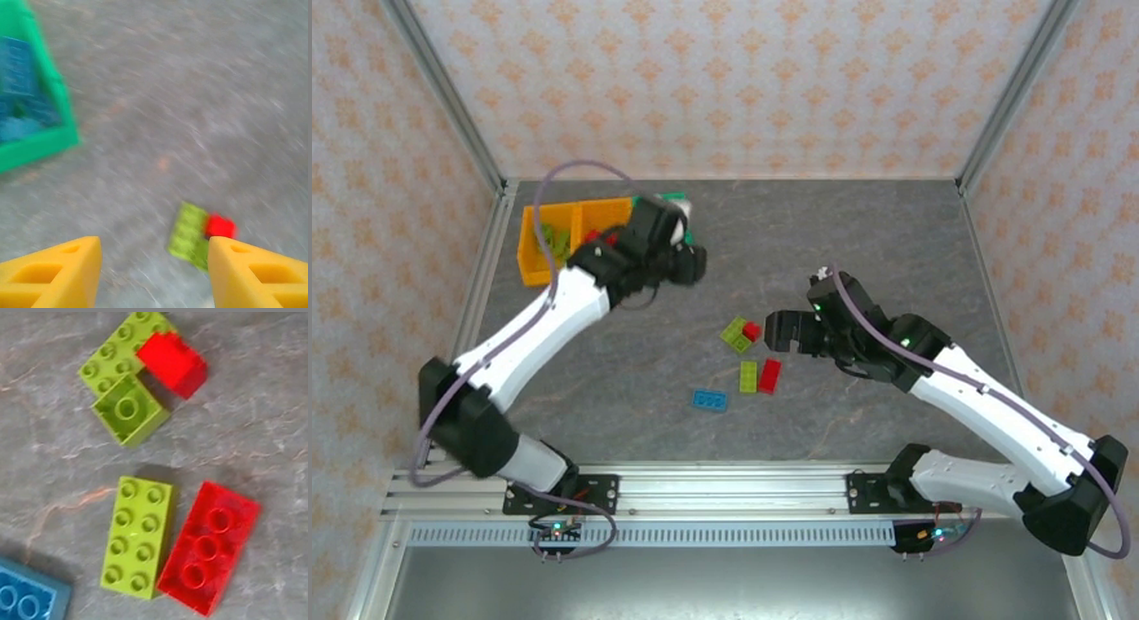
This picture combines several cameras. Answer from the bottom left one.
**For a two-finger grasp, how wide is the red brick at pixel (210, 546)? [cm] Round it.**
About 3 cm.

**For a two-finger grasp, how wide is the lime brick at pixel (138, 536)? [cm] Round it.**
About 3 cm.

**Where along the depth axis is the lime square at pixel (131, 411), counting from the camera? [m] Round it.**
The lime square at pixel (131, 411) sits about 0.31 m away.

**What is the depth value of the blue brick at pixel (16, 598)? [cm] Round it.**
Its depth is about 30 cm.

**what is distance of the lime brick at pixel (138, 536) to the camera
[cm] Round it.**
I'd say 29 cm.

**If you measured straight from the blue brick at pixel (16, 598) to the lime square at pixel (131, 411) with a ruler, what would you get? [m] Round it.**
Straight line: 0.13 m.

